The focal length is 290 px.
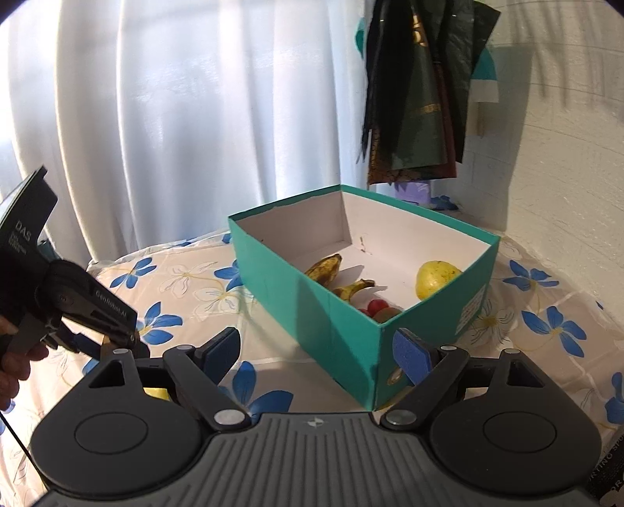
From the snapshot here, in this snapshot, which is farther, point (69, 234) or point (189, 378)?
point (69, 234)

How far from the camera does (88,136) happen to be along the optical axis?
17.49 inches

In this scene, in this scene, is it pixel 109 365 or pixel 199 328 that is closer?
pixel 109 365

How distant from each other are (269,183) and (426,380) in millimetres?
628

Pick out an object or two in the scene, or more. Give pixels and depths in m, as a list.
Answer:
- yellow pear [435, 275]: 0.325 m
- box [351, 332]: 0.213 m

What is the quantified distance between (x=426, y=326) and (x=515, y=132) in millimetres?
433

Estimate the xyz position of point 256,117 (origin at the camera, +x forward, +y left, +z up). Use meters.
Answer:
(0.557, 0.125, 0.310)

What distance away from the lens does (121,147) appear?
1.551 ft

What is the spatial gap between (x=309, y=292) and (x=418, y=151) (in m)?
0.283

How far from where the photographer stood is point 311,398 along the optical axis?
0.843ft

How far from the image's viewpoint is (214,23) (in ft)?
1.379

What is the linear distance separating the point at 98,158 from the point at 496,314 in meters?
0.788

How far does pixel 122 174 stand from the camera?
520mm

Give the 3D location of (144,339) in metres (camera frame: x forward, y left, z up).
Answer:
(0.337, 0.232, -0.104)

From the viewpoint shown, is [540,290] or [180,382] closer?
[180,382]

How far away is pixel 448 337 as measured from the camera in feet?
0.887

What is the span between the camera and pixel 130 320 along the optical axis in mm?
186

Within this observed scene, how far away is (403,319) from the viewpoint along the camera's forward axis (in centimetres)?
19.3
